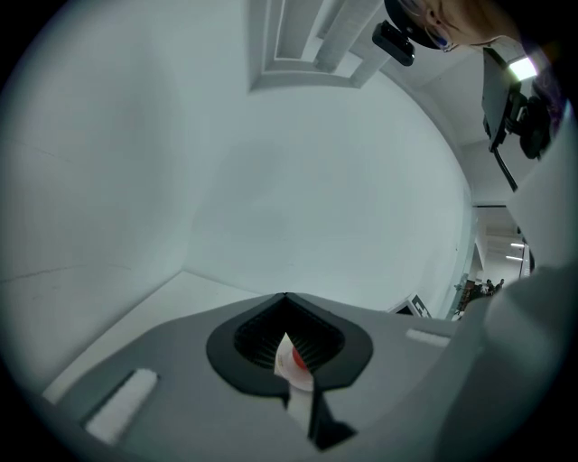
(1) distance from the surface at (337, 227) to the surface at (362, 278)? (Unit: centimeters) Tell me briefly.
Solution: The distance separating the surface at (337, 227) and the surface at (362, 278) is roughly 29.9 cm.
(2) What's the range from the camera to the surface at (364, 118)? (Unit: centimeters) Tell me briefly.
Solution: Measured from the camera, the surface at (364, 118) is 56.3 cm away.
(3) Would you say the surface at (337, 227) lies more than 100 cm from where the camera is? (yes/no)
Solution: No.
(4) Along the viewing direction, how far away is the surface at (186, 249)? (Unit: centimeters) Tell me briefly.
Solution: Relative to the camera, the surface at (186, 249) sits at a depth of 44.6 cm.
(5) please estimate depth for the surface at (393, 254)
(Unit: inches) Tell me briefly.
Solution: The distance from the camera to the surface at (393, 254) is 25.1 in.
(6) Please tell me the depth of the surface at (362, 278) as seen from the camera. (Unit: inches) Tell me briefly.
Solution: The surface at (362, 278) is at a depth of 23.9 in.
